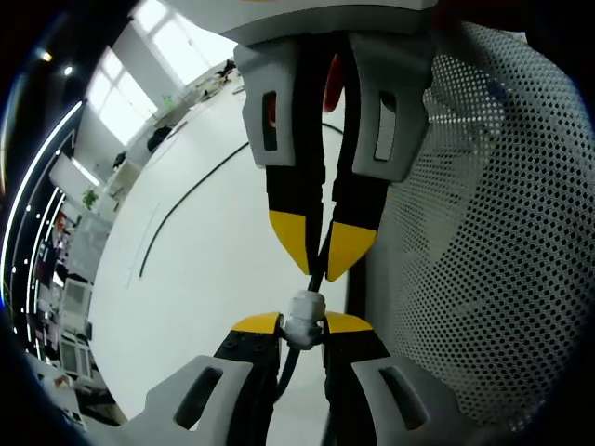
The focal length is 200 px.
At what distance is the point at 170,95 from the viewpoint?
5.936 feet

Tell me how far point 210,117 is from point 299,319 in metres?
0.94

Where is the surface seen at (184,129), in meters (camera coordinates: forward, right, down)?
(0.862, -0.644, -0.526)

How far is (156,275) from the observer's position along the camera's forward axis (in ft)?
1.10

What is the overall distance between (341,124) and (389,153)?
34.1 cm

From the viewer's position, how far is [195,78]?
1.73m

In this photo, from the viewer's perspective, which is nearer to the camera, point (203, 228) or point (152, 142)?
point (203, 228)

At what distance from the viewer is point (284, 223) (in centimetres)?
9.0

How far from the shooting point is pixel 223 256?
28.9 centimetres

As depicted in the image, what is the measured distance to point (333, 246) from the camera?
0.09m

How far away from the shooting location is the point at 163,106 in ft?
6.40

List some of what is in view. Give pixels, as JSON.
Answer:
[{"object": "small white cable gland", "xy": [305, 311]}]

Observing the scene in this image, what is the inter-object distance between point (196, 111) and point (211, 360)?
1432 millimetres

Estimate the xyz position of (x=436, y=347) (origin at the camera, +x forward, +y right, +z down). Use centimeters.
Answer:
(13.1, 13.4, 12.1)

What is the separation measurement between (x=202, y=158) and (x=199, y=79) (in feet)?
7.35

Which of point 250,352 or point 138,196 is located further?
point 138,196

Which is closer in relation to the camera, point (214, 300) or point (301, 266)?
point (301, 266)

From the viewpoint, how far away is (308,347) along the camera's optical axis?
8.3 cm
